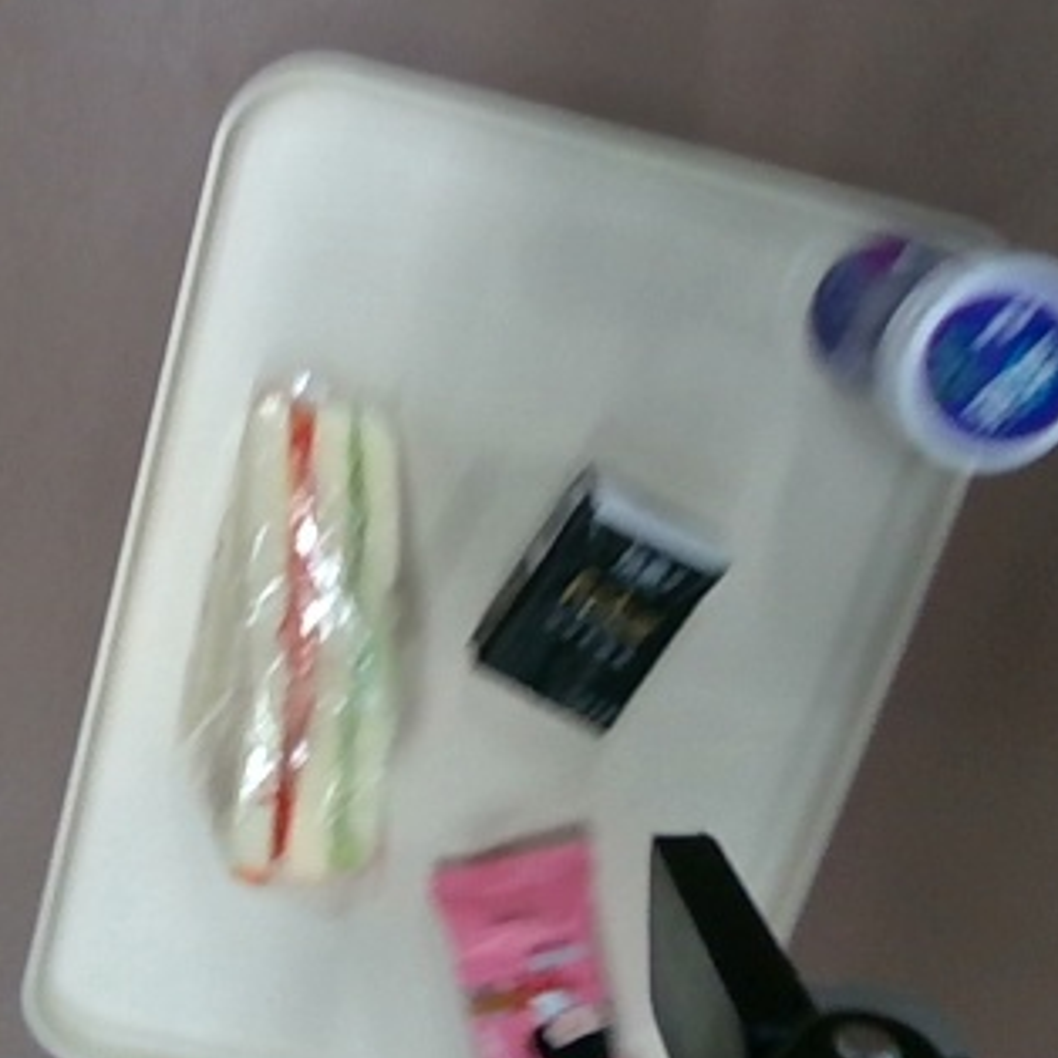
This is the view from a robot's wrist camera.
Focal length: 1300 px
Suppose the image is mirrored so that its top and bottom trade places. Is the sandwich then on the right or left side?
left
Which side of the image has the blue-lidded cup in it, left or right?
right
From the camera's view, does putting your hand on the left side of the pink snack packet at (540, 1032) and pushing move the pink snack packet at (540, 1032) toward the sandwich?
no
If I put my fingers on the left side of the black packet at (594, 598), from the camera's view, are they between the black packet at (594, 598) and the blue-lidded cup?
no
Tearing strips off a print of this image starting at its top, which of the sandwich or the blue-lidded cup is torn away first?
the blue-lidded cup
